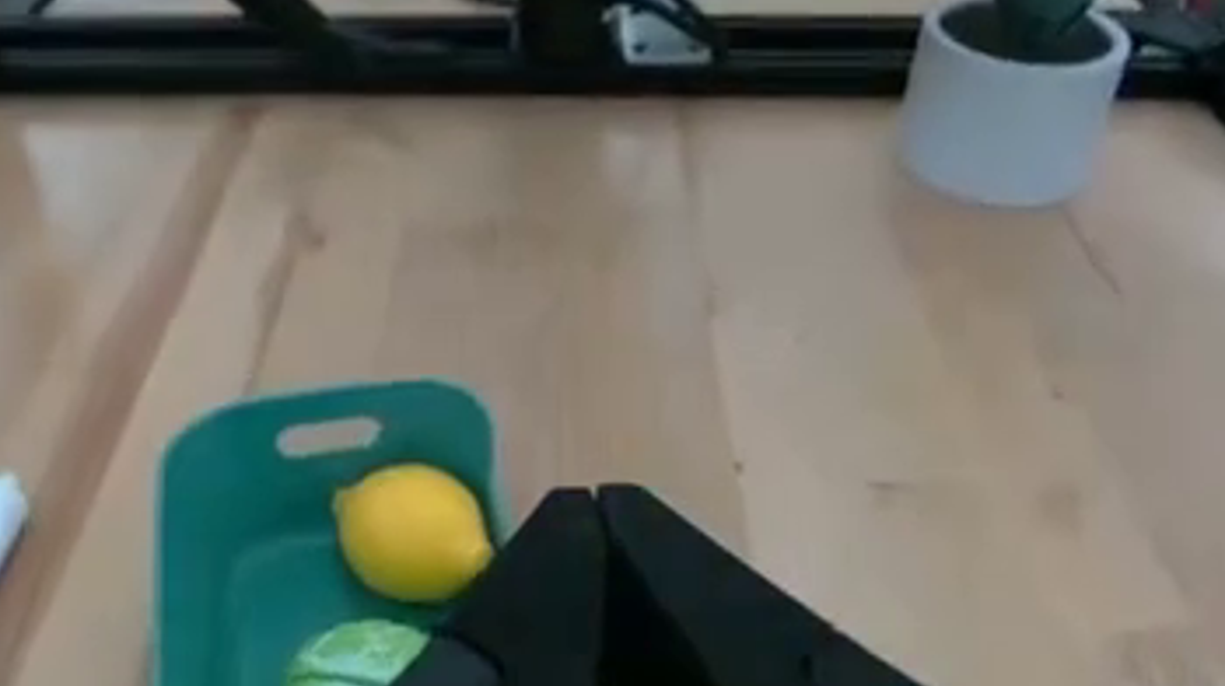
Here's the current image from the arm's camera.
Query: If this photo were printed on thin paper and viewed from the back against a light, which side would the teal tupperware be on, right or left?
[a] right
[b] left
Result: [a] right
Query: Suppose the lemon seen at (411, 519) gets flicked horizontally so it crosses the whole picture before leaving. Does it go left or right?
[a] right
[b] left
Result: [a] right
